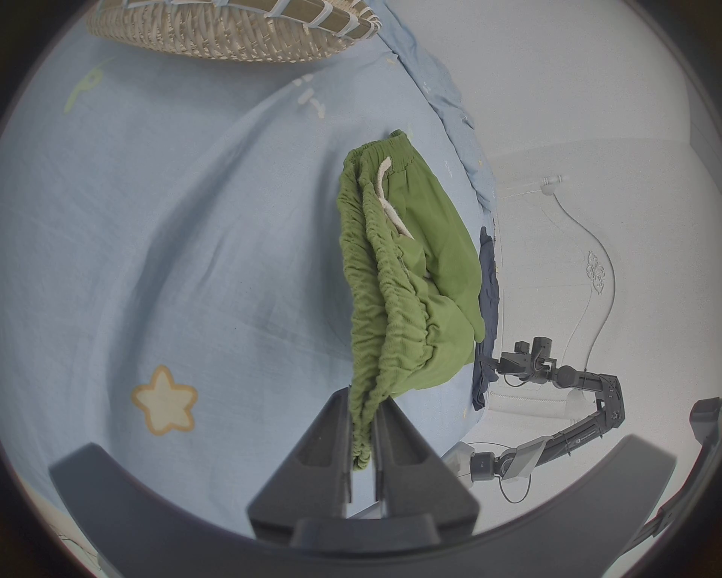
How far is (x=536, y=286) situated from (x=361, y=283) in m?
1.120

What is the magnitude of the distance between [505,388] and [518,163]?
5.392ft

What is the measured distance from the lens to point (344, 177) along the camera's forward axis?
0.122 metres

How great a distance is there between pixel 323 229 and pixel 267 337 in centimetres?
8.8

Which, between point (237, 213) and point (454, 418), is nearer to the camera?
point (237, 213)

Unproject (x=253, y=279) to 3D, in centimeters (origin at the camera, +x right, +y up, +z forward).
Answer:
(-6.3, 0.6, 10.6)

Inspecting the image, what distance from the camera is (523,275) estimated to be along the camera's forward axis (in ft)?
2.779

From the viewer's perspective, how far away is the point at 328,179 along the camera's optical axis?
0.490 feet

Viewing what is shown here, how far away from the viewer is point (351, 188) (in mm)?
119

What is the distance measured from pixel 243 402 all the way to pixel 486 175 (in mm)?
998

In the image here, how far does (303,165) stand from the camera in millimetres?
132

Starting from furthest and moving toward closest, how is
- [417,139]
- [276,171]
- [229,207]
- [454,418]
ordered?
[454,418]
[417,139]
[276,171]
[229,207]

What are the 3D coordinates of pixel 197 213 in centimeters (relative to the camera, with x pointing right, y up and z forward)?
(-8.7, 4.1, 8.1)

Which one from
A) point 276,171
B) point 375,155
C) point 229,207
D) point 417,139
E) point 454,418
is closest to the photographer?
point 229,207

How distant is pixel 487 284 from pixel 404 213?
2.260ft

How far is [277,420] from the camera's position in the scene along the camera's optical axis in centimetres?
10.8

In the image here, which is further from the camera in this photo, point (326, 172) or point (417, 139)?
point (417, 139)

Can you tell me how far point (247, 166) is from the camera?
0.330 ft

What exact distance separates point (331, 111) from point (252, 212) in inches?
5.57

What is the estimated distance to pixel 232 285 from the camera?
0.319 ft

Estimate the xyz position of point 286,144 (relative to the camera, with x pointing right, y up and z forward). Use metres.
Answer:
(-0.055, 0.108, 0.119)

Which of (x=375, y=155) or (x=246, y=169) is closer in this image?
(x=246, y=169)

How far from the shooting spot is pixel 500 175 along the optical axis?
1.222 m
